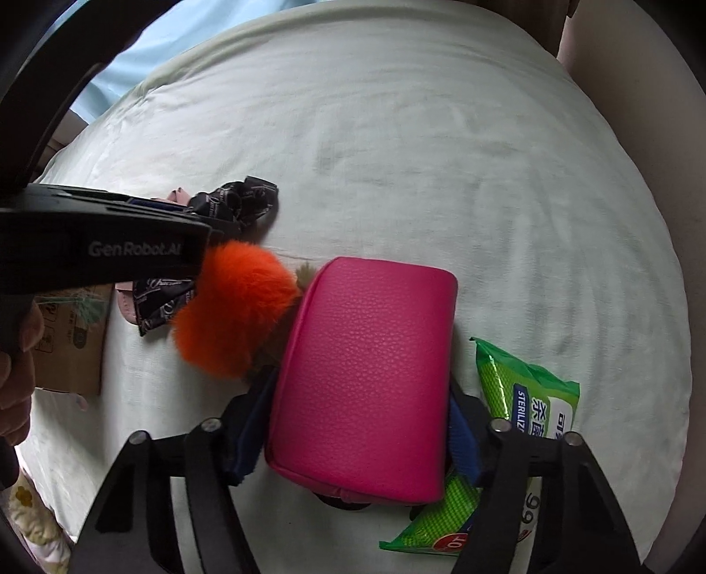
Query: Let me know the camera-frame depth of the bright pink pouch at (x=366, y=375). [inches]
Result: About 3.5 inches
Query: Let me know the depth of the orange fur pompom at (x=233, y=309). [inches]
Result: About 4.1 inches
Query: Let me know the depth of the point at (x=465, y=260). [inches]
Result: About 5.6 inches
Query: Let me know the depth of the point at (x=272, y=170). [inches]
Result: About 7.1 inches
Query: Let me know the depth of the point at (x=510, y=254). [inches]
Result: About 5.4 inches
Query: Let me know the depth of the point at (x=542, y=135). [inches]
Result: About 6.3 inches
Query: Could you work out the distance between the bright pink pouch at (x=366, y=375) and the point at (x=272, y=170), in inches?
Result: About 6.5 inches
